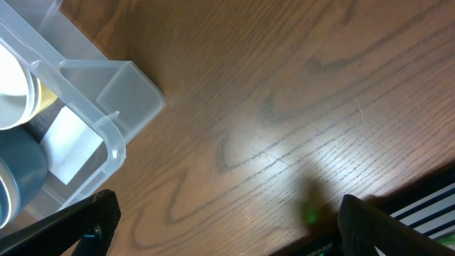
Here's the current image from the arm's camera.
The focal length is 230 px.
Question: How far do the fingertips need to slide left or right to match up with the blue cup at (x=23, y=156)? Measure in cm.
Answer: Left by 26.5 cm.

Question: How far does the hand have to reach forward to get level with the container at (x=102, y=86)? Measure in cm.
Answer: 21.8 cm.

Question: How far sideways must you move the gripper to be aligned with the container at (x=102, y=86)? Measure in cm.
Answer: Left by 16.0 cm.

Question: What forward advance puts the fingertips level with the blue cup at (x=23, y=156)? Measure in cm.
Answer: 18.1 cm.

